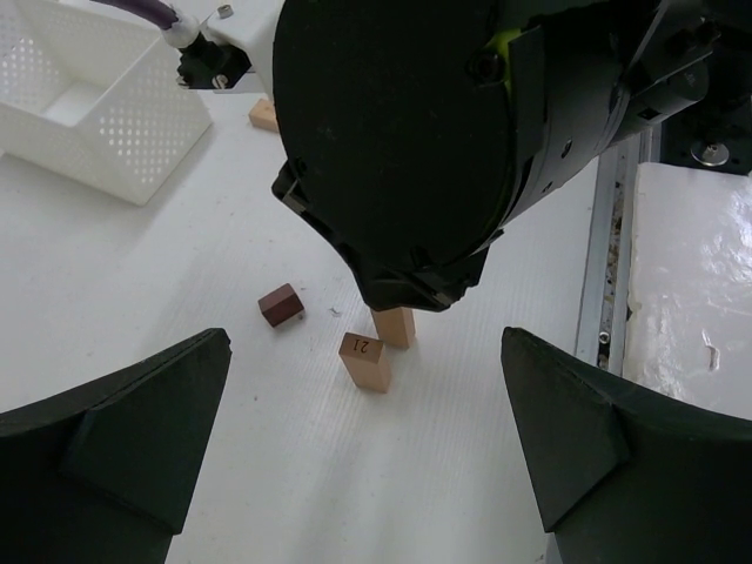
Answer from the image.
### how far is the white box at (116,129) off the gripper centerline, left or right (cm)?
left: 20.9

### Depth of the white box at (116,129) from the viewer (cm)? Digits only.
37.3

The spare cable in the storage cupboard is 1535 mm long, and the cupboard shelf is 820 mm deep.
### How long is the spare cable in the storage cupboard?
1535 mm

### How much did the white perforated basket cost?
I can't tell the basket's price from the photo.

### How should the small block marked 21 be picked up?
Grip opposite sides gently, without knocking its neighbour.

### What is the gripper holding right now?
Nothing; there is no object between its two dark fingers.

